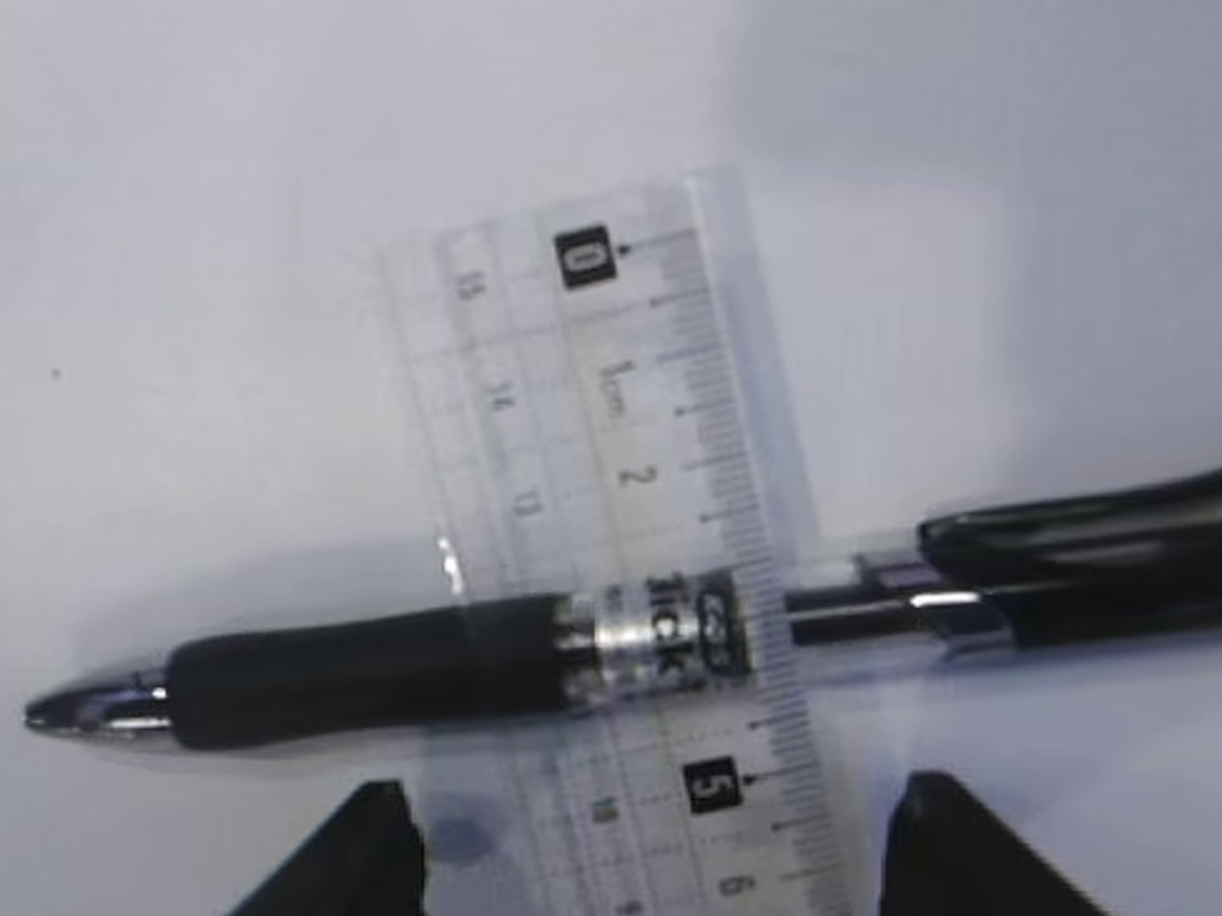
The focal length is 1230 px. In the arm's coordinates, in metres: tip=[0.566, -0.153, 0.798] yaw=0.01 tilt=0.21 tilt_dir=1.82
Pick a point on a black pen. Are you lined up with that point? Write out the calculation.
Black pen: pixel (676, 631)
Going straight down, the gripper lands at: (641, 812)
Error right in the picture: about 0.004 m
Error up in the picture: about 0.019 m
Picture right, in the arm's axes = (cos(yaw), sin(yaw)) = (cos(0.01), sin(0.01)) = (1.000, 0.010)
Picture up, in the arm's axes = (-sin(yaw), cos(yaw)) = (-0.010, 1.000)
Move = error right * picture right + error up * picture up = 0.004 * (1.000, 0.010) + 0.019 * (-0.010, 1.000) = (0.004, 0.019) m
New position = tip + move = (0.566, -0.153) + (0.004, 0.019) = (0.570, -0.134) m
Length of the move = sqrt(0.004^2 + 0.019^2) = 0.019 m
Lined up (within 0.02 m)? 0.019 < 0.02, so yes
